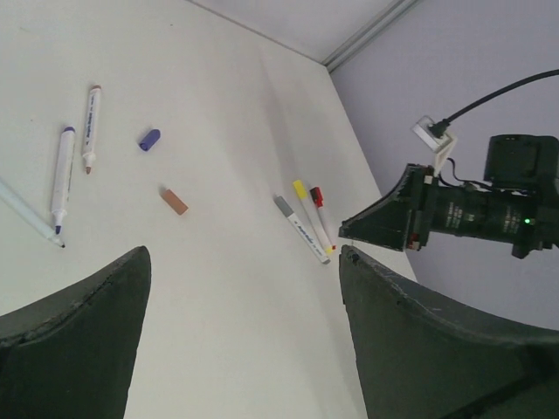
Question: In terms of distance from the camera, by what margin does pixel (140, 44) exceed pixel (62, 30), in cm?
Answer: 8.1

Question: depth from camera for pixel (511, 181)
Answer in cm.
Answer: 43.0

Question: Looking from the camera, how much further away is pixel (458, 145) than pixel (169, 44), in cm?
Answer: 24.3

Question: Need depth of pixel (7, 126) from the camera. Answer in cm.
Answer: 31.4

Question: Can you tell how far pixel (547, 257) is from the camera, in cm?
Answer: 68.2

Question: Distance from pixel (169, 44) to pixel (458, 145), in cm?
Answer: 57.7

